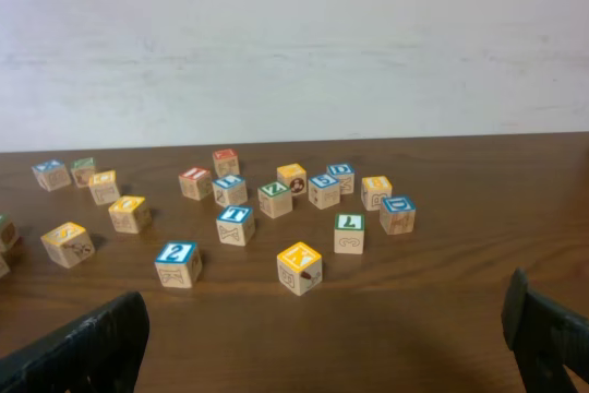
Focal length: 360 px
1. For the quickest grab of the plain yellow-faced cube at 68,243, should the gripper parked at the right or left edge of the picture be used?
Left
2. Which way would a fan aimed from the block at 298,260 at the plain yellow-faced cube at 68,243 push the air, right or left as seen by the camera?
Left
